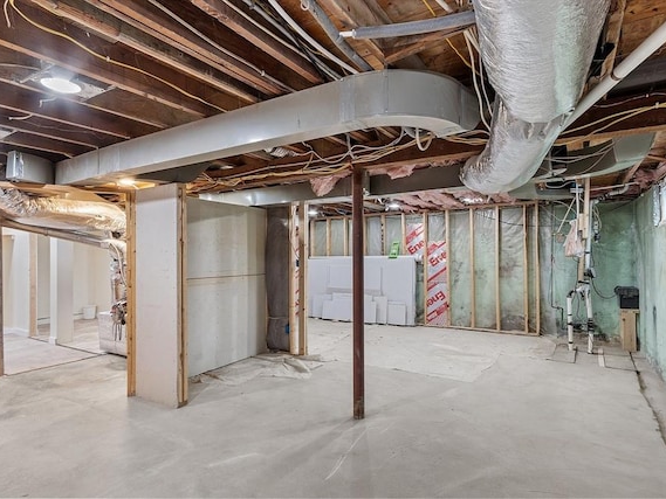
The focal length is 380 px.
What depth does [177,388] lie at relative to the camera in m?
3.21

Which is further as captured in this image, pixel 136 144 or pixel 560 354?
pixel 560 354

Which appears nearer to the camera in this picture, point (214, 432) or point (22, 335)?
point (214, 432)

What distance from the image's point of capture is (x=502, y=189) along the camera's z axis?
2.94 m

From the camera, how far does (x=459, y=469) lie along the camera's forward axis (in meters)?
2.26

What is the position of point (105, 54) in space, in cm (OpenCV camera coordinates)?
(-107, -92, 181)

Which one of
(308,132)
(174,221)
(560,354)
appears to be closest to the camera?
(308,132)

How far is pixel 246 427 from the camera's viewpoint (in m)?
2.82

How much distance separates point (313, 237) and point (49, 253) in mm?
4691

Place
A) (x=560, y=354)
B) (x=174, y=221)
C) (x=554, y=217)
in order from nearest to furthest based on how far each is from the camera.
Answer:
(x=174, y=221)
(x=560, y=354)
(x=554, y=217)

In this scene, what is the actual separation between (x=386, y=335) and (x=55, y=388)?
4.22m

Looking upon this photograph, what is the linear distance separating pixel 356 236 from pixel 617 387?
2.90 metres

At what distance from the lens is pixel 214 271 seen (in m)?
4.24

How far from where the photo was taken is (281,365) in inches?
171

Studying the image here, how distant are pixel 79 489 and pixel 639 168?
5.33 metres

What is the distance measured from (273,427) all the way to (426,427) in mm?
1118

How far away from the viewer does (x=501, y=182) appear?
8.51 feet

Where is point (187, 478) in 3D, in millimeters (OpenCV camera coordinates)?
(-824, 1303, 2179)

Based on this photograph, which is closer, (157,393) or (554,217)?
(157,393)

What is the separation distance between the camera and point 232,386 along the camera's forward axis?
3.73 metres

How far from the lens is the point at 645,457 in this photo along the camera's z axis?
2.37 meters

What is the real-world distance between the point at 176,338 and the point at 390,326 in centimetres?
427

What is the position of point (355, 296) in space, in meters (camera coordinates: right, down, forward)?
(0.18, 0.38, 3.09)
